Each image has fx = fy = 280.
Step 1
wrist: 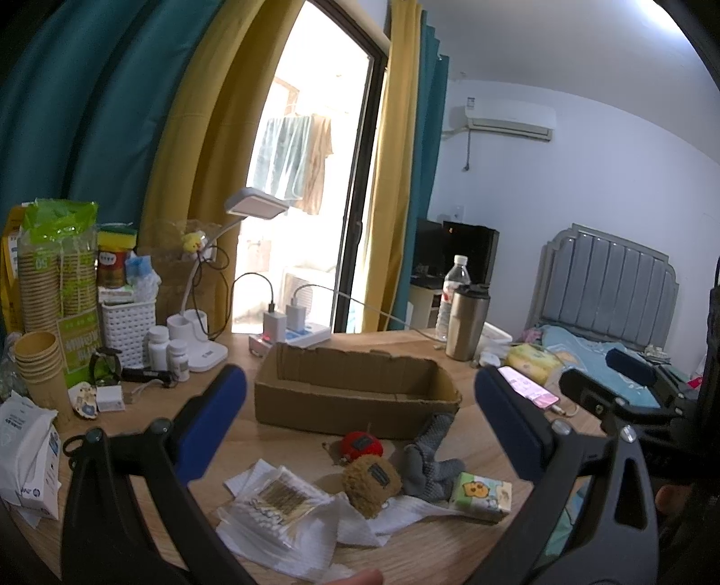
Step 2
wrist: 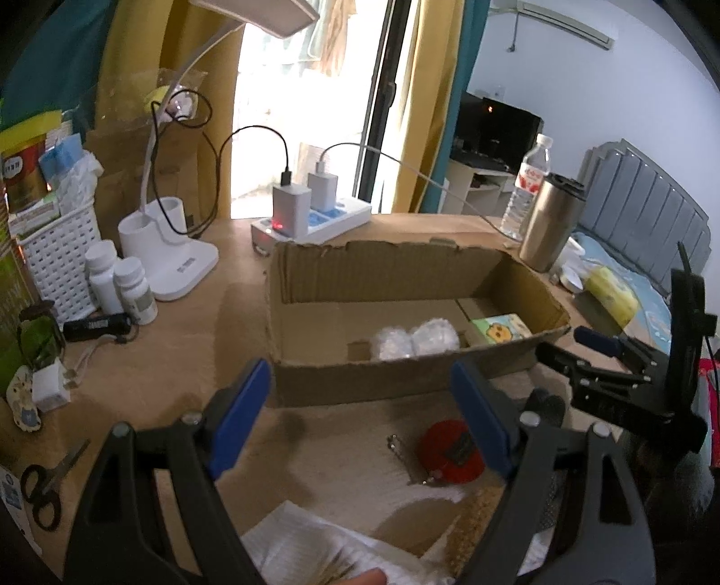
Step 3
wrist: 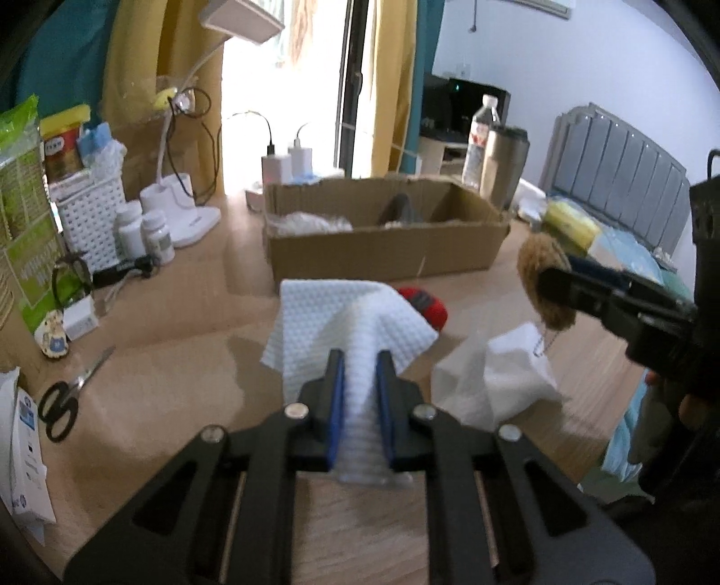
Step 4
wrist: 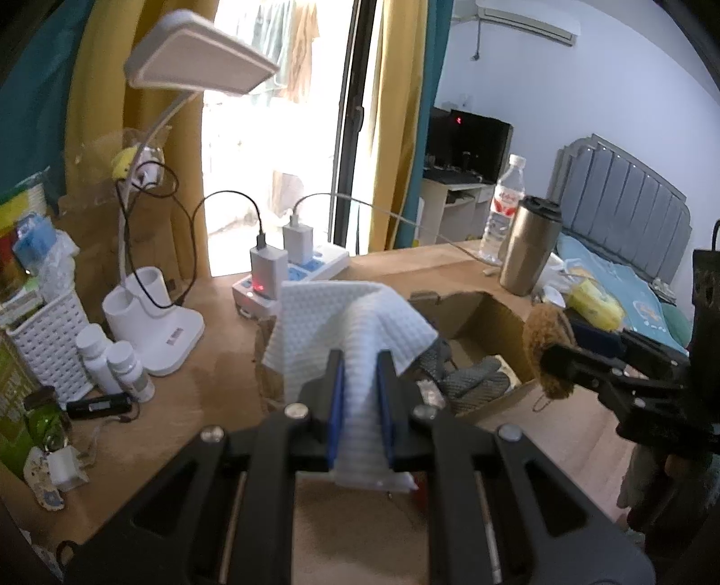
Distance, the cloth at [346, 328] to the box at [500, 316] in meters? 0.24
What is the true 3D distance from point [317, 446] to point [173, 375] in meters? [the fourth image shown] 0.25
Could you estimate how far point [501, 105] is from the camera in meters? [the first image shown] 1.78
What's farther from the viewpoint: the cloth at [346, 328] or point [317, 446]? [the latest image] cloth at [346, 328]
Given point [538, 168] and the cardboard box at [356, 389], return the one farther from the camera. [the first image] point [538, 168]
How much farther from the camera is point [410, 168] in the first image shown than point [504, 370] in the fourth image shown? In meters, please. 0.97
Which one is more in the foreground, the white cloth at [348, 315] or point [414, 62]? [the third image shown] white cloth at [348, 315]
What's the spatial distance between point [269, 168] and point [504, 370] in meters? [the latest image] 1.70
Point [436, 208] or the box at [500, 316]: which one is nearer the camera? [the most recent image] box at [500, 316]
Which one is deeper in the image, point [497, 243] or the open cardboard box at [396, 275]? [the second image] point [497, 243]
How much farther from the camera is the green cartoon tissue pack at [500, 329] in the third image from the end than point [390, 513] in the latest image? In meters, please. 0.07
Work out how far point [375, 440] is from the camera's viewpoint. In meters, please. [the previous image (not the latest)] 0.09
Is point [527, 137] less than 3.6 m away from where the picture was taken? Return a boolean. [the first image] True
